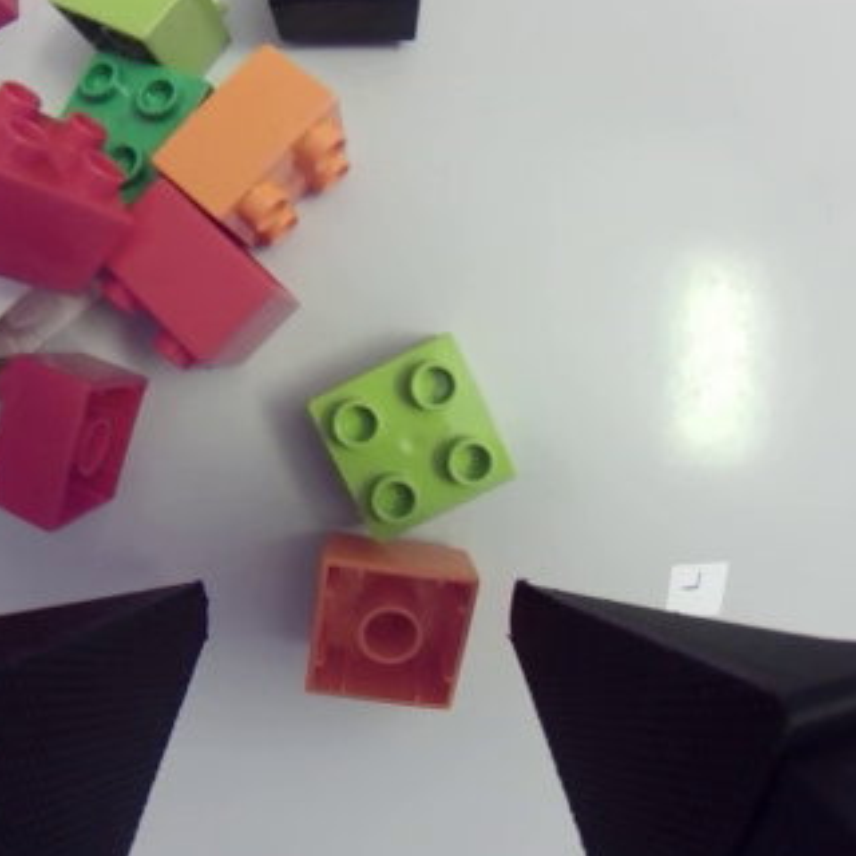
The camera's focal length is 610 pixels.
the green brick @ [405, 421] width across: 0.031 m
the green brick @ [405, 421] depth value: 0.116 m
